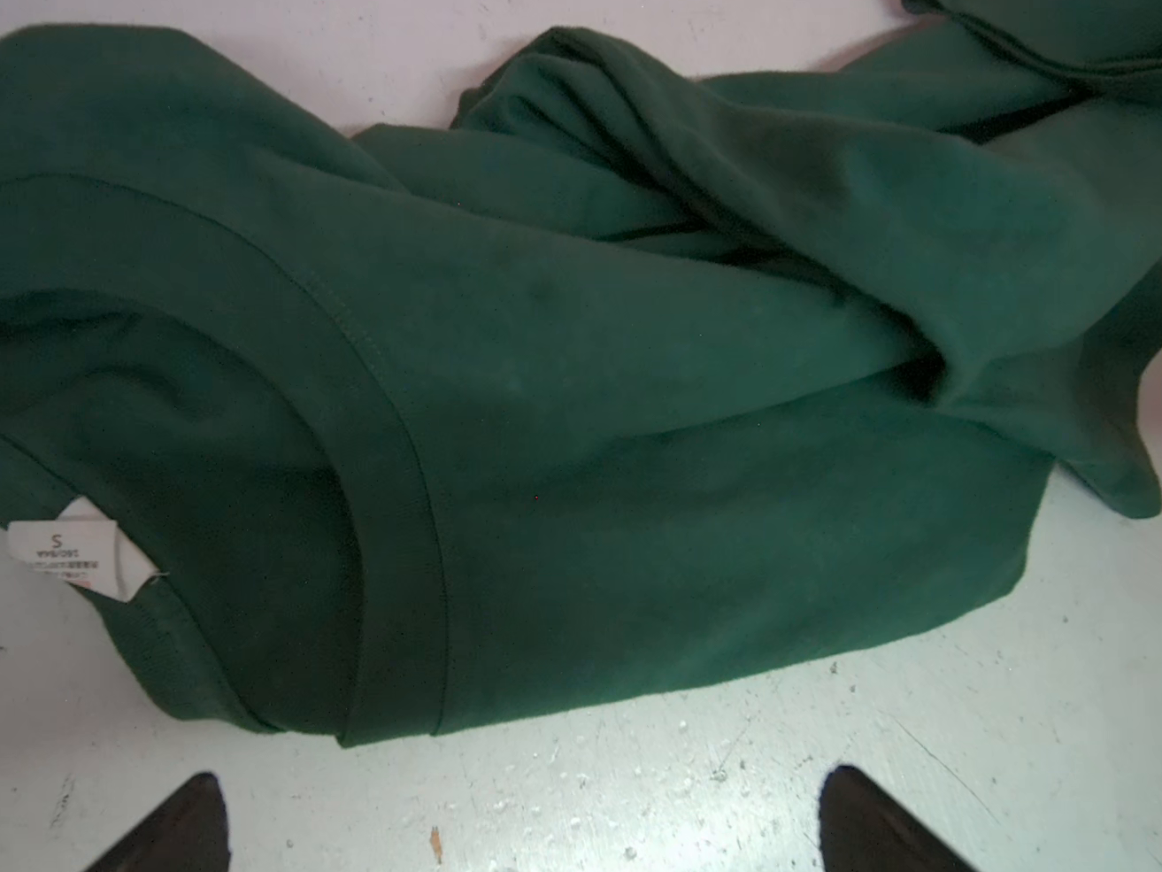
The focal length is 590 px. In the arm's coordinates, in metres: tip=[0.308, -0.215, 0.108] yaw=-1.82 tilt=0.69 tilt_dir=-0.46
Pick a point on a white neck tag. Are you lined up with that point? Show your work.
White neck tag: pixel (74, 559)
Spot straight below the gripper: (461, 728)
Gap right in the image ~ -0.095 m
Gap up in the image ~ 0.041 m
Image right, in the arm's axes = (cos(yaw), sin(yaw)) = (cos(-1.82), sin(-1.82)) = (-0.247, -0.969)
Image up, in the arm's axes = (-sin(yaw), cos(yaw)) = (0.969, -0.247)
Move = gap right * image right + gap up * image up = -0.095 * (-0.247, -0.969) + 0.041 * (0.969, -0.247) = (0.063, 0.082) m
Target = tip + move = (0.308, -0.215) + (0.063, 0.082) = (0.371, -0.133) m
Distance to move = sqrt(0.063**2 + 0.082**2) = 0.103 m
Lined up (within 0.02 m)? 0.103 >= 0.02, so no
